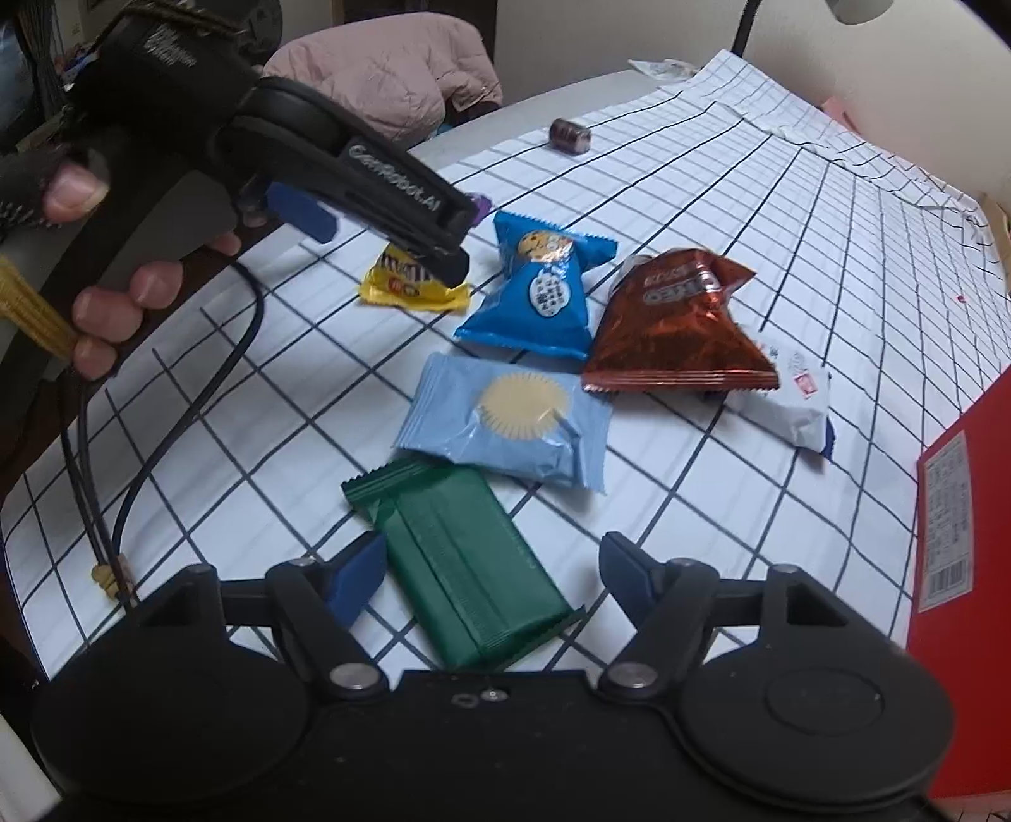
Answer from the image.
Input: longest dimension the pale blue packet @ x=475, y=412
I need it in cm.
Output: Probably 8.4 centimeters.
Input: Guess how far the pale blue packet @ x=475, y=412 is from the lens. I need it in cm.
Output: It's roughly 18.9 centimeters from the lens.
Input: Give me the depth of the blue cookie packet @ x=538, y=309. I need it in cm.
Output: It's 21.3 centimeters away.
Input: In this picture, how far from the camera is the white packet @ x=791, y=412, in cm?
Output: Approximately 19.9 centimeters.
